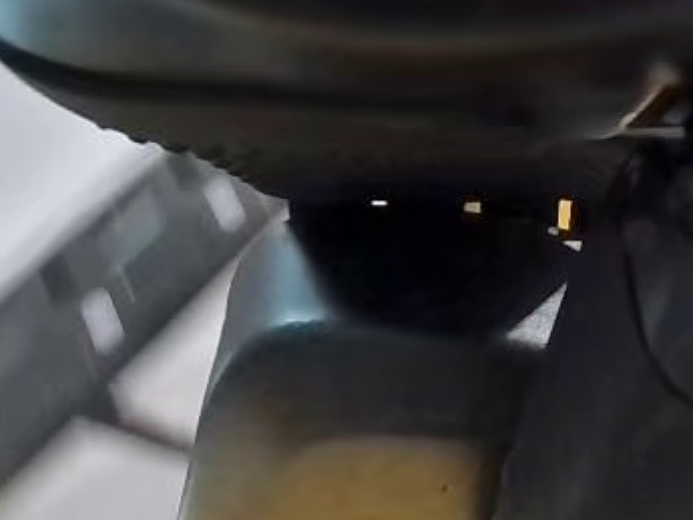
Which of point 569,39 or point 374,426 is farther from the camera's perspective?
point 374,426

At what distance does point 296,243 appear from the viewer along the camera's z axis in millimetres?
98

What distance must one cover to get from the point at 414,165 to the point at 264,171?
0.85 inches

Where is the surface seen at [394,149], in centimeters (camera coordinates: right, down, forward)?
(0.6, -1.3, 7.2)

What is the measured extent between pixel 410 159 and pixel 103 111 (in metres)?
0.032

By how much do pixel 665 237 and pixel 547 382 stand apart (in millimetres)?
24

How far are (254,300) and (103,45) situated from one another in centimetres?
4.1

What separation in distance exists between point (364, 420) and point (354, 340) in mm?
12

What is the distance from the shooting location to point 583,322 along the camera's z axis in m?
0.067

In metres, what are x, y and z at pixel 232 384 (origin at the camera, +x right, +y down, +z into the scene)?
(-0.016, 0.018, 0.091)

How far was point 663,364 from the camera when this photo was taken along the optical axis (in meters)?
0.059

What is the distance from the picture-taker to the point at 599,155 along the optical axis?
0.224ft

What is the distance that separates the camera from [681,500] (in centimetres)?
6.4

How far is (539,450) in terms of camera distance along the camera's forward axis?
0.244 ft

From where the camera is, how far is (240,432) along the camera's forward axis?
9.3 cm

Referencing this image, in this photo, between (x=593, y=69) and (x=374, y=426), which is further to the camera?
(x=374, y=426)

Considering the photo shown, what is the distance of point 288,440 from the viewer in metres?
0.090

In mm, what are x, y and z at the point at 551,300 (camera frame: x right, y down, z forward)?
(28, 5, 81)

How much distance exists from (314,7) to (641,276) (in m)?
0.041

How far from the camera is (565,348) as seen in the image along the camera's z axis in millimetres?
69
